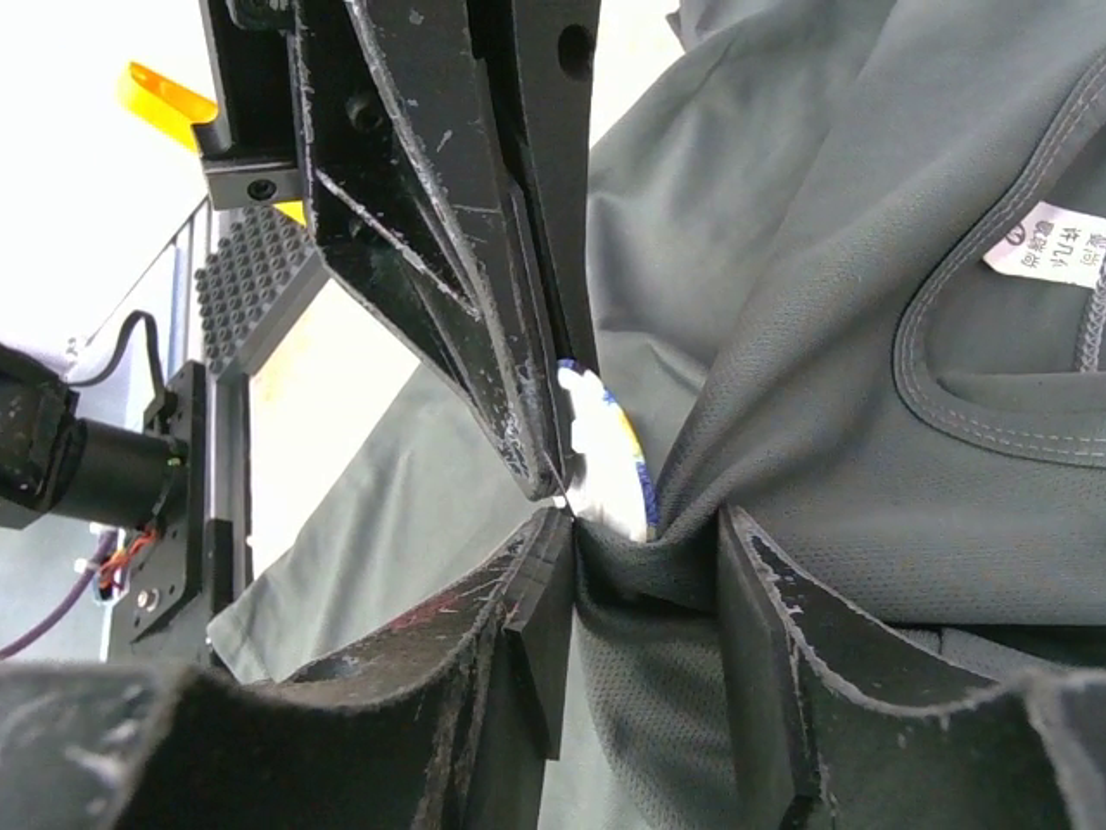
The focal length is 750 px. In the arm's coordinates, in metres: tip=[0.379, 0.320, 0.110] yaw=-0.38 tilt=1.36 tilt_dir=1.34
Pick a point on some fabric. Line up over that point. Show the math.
Fabric: at (1060, 505)
Going straight down, the gripper lands at: (816, 601)
Gap right in the picture ~ 0.071 m
Gap up in the picture ~ -0.001 m
Picture right, in the arm's axes = (cos(yaw), sin(yaw)) = (cos(-0.38), sin(-0.38)) = (0.929, -0.371)
Picture up, in the arm's axes = (-sin(yaw), cos(yaw)) = (0.371, 0.929)
Move = gap right * picture right + gap up * picture up = 0.071 * (0.929, -0.371) + (-0.001) * (0.371, 0.929) = (0.066, -0.027) m
New position = tip + move = (0.379, 0.320) + (0.066, -0.027) = (0.445, 0.293) m
Length of the move = sqrt(0.066**2 + (-0.027)**2) = 0.071 m
Already lined up (within 0.02 m)? 0.071 >= 0.02, so no
